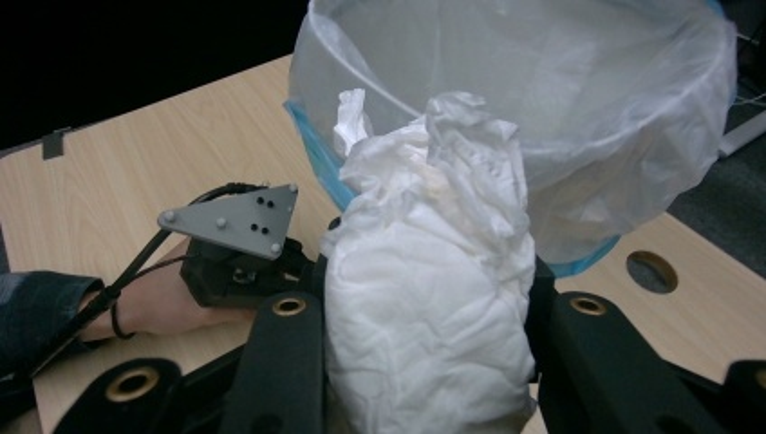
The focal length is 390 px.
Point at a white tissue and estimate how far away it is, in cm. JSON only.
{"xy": [429, 248], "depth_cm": 7.6}
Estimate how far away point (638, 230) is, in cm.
42.3
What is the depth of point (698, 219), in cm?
125.4
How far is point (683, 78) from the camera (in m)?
0.19
